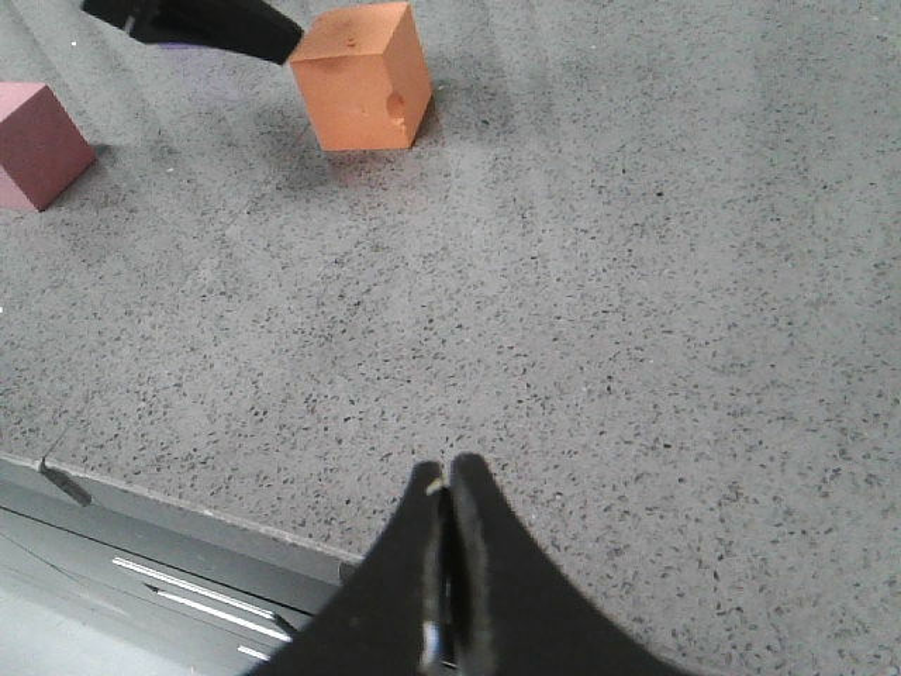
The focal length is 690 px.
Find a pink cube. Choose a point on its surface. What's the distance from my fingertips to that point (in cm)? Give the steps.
Where the fingertips would meet: pixel (463, 512), depth: about 11.7 cm
Pink cube: pixel (45, 151), depth: about 46.0 cm
Forward = object depth - fingertip depth = 46.0 - 11.7 = 34.3 cm
Right of the fingertips: about -26.6 cm
Down from the fingertips: about -14.4 cm
Distance = sqrt(forward^2 + right^2 + down^2) = sqrt(34.3^2 + (-26.6)^2 + (-14.4)^2) = 45.7 cm
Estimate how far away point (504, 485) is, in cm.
26.3
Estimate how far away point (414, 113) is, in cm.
43.0
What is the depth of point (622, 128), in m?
0.39
